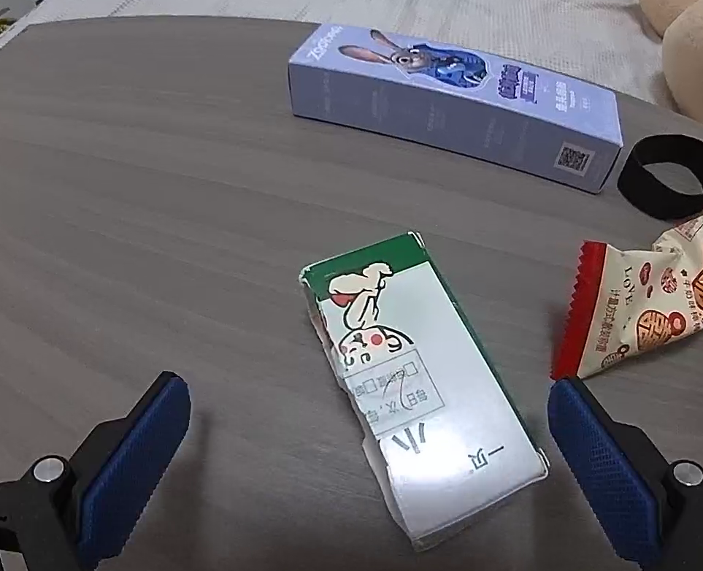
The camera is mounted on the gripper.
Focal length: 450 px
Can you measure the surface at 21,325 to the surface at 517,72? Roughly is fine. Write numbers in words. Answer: Twenty-four centimetres.
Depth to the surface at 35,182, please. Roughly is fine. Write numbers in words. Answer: Nineteen centimetres.
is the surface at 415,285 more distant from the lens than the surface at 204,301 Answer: No.
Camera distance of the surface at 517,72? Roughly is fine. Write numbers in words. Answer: Eighteen centimetres.
